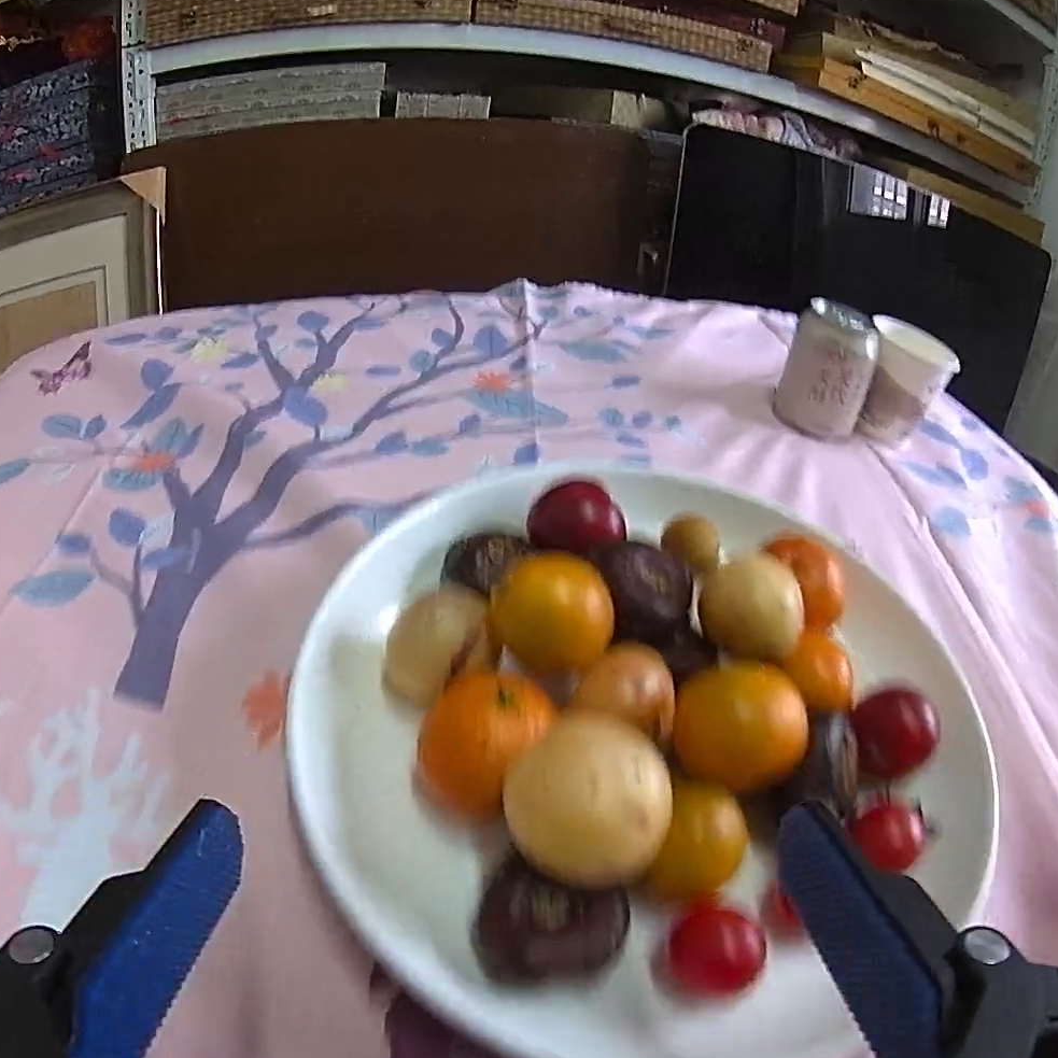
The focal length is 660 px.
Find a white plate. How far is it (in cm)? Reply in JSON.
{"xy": [400, 869], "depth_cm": 18.7}
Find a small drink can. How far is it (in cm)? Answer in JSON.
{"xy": [831, 360], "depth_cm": 38.9}
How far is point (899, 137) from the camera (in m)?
0.888
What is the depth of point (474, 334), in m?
0.470
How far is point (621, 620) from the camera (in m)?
0.213
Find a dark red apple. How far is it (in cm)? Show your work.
Position in the image: (580, 519)
Endpoints: (528, 533), (614, 503)
Size in pixels = √((614 - 528)² + (533 - 503)²) = 91 px
Real size ≈ 3.7 cm
Depth = focal length × real size / size in pixels = 660 × 3.7 / 91 = 26.8 cm
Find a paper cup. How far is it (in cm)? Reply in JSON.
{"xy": [915, 364], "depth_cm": 38.2}
